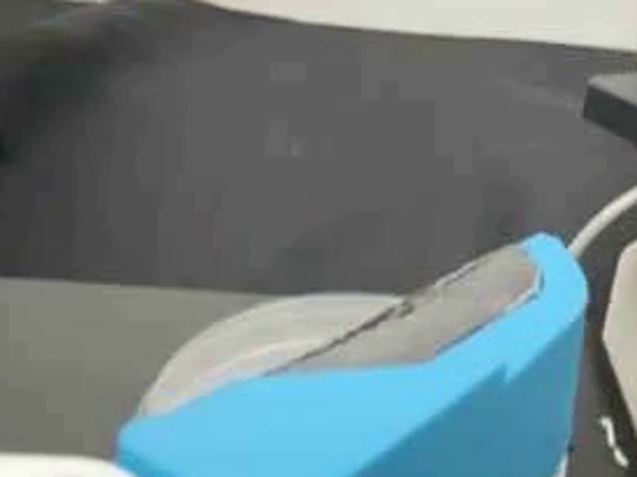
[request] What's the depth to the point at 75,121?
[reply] Maybe 77.0 cm.
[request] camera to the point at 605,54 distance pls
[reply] 105.6 cm, roughly.
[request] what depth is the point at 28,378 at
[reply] 25.5 cm from the camera.
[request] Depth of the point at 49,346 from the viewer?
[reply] Its depth is about 26.7 cm.
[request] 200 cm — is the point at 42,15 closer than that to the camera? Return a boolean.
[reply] true
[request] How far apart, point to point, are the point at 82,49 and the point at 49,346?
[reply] It comes to 61.8 cm.
